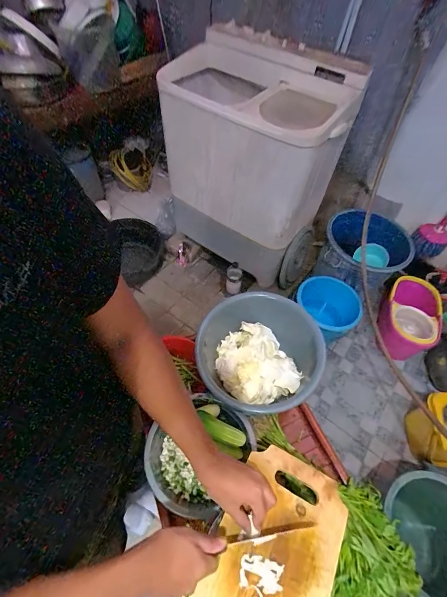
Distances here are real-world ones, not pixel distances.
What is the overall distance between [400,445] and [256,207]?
125.9cm

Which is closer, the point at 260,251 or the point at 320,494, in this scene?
the point at 320,494

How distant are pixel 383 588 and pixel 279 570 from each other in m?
0.248

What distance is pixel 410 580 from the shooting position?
59.1cm

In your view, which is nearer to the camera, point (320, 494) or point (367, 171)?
point (320, 494)

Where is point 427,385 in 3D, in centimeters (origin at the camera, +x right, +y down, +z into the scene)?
(103.7, 44.1, 152.2)

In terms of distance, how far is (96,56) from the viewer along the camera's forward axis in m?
1.659

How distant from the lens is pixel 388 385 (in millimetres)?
1461

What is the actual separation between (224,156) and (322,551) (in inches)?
51.09

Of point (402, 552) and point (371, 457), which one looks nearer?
point (402, 552)

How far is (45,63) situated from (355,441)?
2.391m

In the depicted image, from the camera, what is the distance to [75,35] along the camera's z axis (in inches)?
60.54

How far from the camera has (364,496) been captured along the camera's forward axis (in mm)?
650

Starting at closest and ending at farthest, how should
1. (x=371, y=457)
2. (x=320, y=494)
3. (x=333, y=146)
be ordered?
(x=320, y=494)
(x=333, y=146)
(x=371, y=457)

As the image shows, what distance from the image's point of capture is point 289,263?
1520 millimetres

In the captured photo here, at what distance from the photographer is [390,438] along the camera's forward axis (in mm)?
1359

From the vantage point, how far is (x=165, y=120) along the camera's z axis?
1319 millimetres

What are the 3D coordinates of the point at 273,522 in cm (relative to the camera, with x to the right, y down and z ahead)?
(8.0, 36.3, 48.5)

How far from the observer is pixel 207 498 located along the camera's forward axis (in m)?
0.636

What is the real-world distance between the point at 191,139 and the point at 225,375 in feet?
3.465

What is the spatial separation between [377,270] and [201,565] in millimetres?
1366

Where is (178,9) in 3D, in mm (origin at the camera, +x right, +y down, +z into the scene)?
(-213, -1375, 1424)

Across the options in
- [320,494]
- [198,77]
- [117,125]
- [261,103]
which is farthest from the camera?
[117,125]
